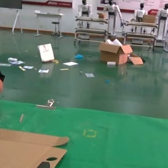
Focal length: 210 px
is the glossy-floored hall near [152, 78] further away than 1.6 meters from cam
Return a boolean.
True
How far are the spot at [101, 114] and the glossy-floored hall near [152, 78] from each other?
3.09 meters
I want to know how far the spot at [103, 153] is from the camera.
0.55 meters
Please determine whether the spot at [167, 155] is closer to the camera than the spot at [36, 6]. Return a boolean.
True
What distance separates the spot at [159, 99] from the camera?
2.80 meters
